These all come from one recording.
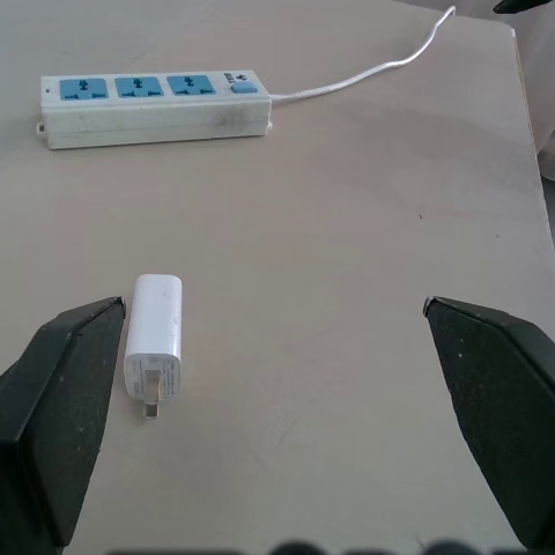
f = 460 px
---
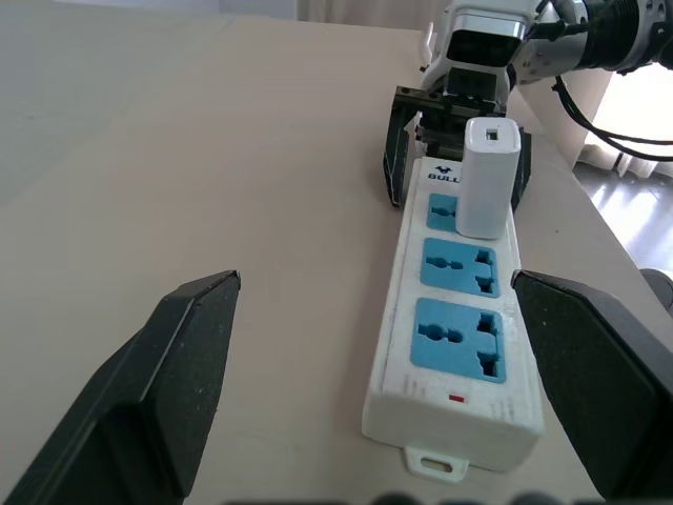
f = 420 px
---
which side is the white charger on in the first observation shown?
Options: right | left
left

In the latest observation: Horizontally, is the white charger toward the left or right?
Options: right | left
right

